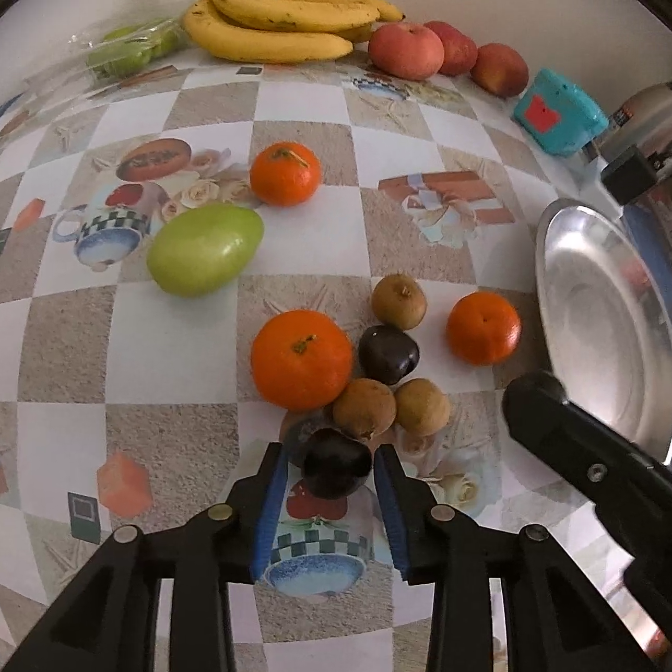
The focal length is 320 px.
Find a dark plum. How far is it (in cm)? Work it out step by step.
Position in the image: (337, 463)
Edges: (299, 450), (363, 482)
Span in the image = √((363 − 299)² + (482 − 450)²) = 72 px
Real span ≈ 2.9 cm
Depth = focal length × real span ÷ span in the image = 320 × 2.9 ÷ 72 = 12.9 cm
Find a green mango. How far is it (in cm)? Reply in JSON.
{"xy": [205, 248], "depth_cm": 11.5}
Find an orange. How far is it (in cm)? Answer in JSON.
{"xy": [301, 358], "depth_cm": 11.3}
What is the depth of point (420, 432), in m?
0.13
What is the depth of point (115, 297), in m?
0.14
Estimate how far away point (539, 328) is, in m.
0.17
